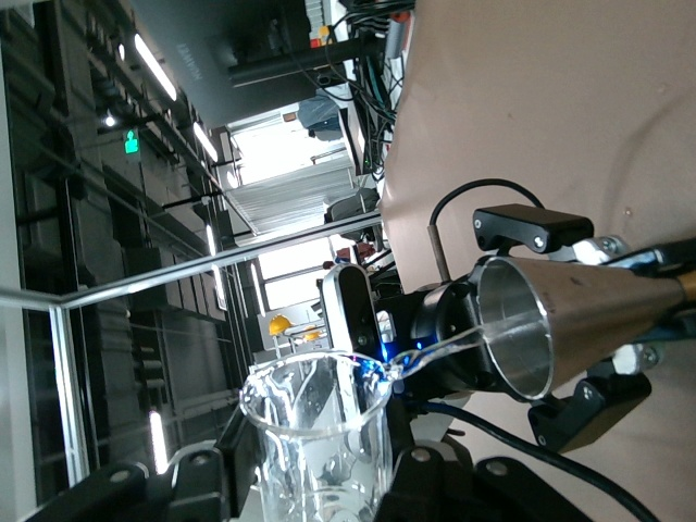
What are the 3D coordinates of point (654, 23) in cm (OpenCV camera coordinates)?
(17.6, -13.9, 24.2)

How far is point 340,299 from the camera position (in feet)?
1.010

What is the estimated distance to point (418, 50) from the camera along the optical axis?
649 millimetres

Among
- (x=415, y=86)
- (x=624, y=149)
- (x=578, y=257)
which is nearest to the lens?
(x=578, y=257)

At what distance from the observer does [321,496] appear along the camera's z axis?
135 millimetres

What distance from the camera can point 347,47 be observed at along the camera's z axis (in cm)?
87.9

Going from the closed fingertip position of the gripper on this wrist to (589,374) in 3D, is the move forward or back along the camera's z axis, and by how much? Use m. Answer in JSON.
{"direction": "forward", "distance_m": 0.042}

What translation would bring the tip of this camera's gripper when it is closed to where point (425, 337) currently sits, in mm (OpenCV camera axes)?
(66, -4, 148)

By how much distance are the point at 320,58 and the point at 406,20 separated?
0.896 ft

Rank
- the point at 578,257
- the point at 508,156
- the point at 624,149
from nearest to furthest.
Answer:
1. the point at 578,257
2. the point at 624,149
3. the point at 508,156

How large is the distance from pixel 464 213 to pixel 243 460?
22.34 inches

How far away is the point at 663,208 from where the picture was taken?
26.9cm

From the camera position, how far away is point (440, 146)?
665 mm

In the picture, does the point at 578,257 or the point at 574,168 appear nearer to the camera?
the point at 578,257

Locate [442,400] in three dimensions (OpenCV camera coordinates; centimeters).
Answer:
(7.7, 11.7, 35.5)

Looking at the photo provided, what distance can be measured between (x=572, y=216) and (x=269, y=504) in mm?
193

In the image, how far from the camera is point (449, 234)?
2.433 ft

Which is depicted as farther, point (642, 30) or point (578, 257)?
point (642, 30)

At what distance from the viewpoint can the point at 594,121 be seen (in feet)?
1.018

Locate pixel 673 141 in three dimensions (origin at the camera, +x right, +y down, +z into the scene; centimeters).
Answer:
(19.3, -7.2, 24.9)

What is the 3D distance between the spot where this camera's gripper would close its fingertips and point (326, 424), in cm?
0.8

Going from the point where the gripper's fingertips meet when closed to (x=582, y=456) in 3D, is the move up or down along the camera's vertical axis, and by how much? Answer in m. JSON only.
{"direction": "down", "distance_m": 0.157}

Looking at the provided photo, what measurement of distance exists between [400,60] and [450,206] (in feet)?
1.041

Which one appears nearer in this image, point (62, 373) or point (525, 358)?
point (525, 358)

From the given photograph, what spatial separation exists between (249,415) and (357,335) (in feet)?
0.571

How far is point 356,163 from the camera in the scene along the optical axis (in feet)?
4.628

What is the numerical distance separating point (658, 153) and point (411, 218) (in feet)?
2.445
